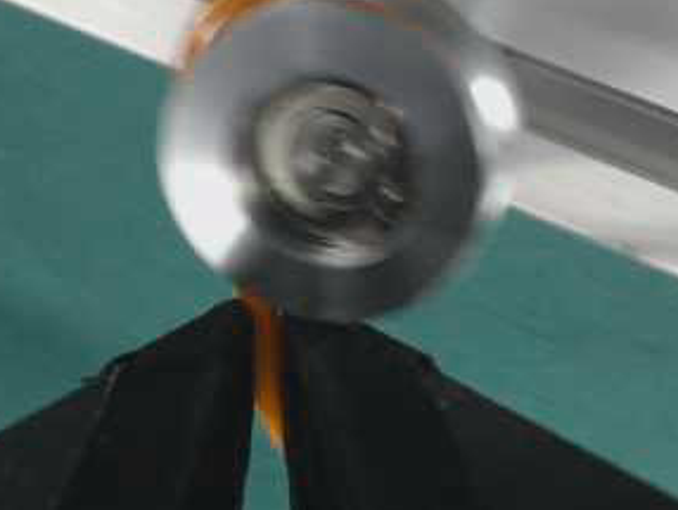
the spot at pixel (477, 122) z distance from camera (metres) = 0.135
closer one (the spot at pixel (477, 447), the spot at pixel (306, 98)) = spot at pixel (477, 447)
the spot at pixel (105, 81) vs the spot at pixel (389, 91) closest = spot at pixel (389, 91)
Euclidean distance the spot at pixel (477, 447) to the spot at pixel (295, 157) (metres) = 0.048
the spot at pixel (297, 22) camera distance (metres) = 0.135
